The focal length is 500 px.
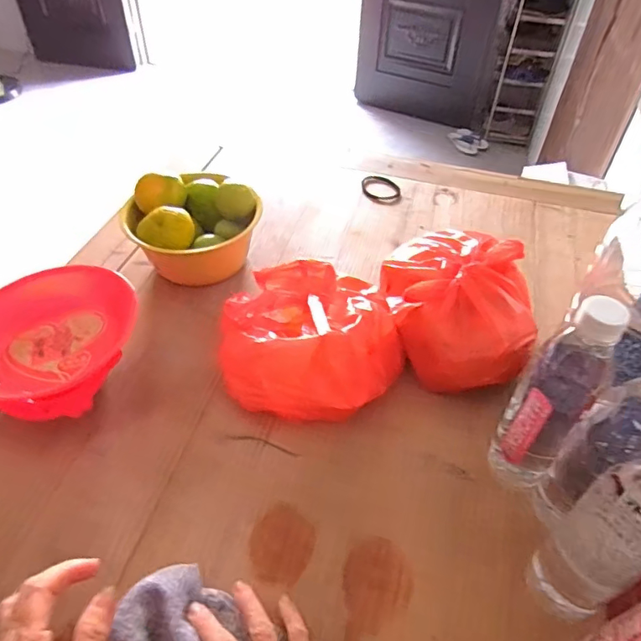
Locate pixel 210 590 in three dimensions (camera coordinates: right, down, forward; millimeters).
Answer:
(-94, 231, 432)

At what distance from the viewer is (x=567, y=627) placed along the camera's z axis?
41.5 centimetres

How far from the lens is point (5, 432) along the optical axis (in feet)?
1.80

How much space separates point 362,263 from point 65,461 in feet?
1.49

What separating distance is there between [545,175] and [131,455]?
1.32 metres

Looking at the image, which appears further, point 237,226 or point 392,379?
point 237,226

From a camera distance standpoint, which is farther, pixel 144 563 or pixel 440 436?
pixel 440 436

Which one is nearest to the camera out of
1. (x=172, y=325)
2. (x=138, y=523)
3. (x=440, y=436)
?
(x=138, y=523)

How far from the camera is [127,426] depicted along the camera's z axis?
55.5 centimetres

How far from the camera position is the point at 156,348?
62.6 cm

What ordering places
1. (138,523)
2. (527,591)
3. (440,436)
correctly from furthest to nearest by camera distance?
(440,436) → (138,523) → (527,591)

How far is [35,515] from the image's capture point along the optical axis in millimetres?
486

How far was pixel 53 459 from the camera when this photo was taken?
1.738 feet

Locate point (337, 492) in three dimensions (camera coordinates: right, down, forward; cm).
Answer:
(1.7, 17.0, 49.9)

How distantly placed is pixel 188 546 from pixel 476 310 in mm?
374

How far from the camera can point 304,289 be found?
636mm

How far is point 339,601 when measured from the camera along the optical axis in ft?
1.43

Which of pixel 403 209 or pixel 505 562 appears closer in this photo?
pixel 505 562

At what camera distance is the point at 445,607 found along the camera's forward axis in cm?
43.1

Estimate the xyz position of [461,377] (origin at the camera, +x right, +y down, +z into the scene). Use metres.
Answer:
(0.152, 0.061, 0.544)

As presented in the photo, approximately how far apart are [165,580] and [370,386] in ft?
0.87

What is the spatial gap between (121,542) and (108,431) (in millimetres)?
127

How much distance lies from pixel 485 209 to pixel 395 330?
15.47 inches
